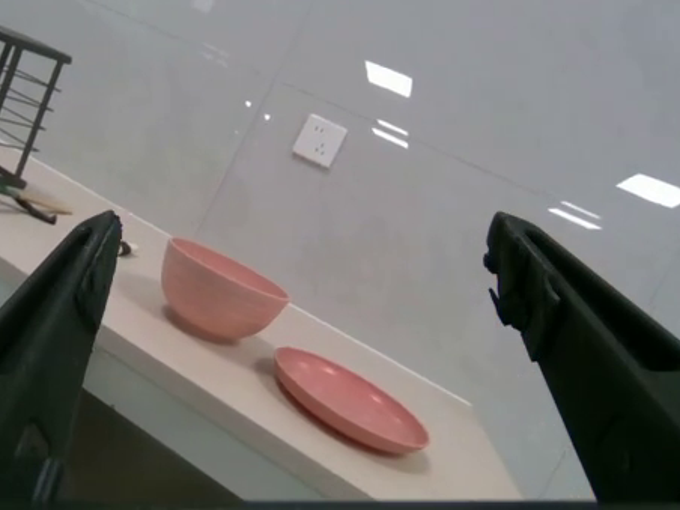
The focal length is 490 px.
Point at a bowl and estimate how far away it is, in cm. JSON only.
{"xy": [224, 288], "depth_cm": 46.7}
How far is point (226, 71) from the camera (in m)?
1.008
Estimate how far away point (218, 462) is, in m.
0.381
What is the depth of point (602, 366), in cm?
7.9
